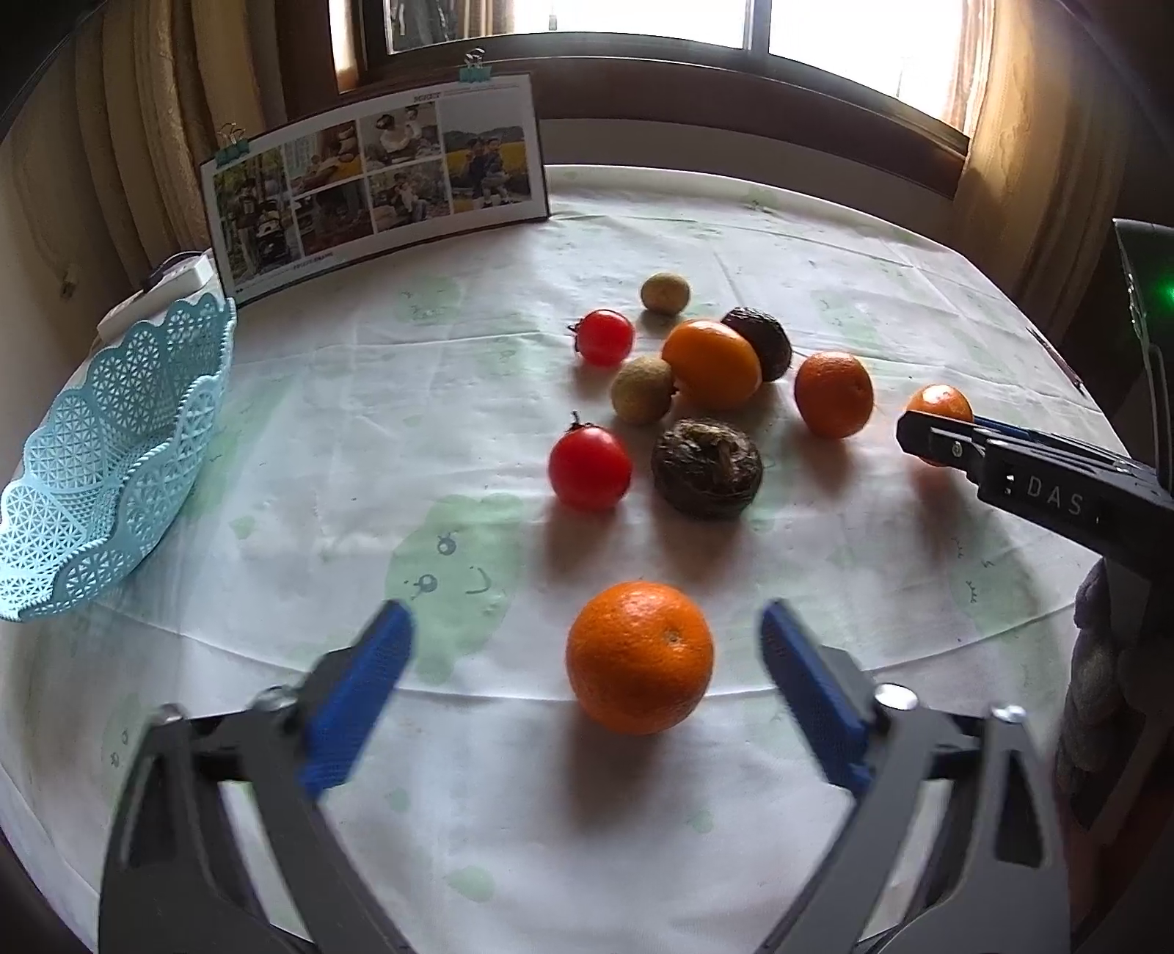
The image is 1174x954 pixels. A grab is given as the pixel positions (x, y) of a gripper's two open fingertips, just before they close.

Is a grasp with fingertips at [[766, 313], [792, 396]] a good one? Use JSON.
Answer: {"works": false, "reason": "finger_hits_object"}

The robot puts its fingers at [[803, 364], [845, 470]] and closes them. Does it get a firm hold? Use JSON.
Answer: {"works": true}

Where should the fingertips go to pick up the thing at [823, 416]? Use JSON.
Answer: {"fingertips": [[760, 410], [879, 411]]}

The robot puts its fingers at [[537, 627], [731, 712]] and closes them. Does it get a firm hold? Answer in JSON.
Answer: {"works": true}

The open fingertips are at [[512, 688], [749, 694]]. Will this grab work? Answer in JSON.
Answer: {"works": true}

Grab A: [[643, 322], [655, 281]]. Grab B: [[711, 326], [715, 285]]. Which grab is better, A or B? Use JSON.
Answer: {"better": "A", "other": "misses"}

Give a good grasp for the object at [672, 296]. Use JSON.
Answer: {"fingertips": [[613, 291], [717, 310]]}

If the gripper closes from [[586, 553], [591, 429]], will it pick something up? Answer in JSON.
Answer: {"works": true}

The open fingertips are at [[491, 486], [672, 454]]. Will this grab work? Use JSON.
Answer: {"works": false, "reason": "blocked"}

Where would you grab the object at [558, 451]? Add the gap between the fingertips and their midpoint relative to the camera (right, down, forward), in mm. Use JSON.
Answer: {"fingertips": [[557, 569], [613, 420]], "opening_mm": 69, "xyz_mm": [2, 2, 158]}

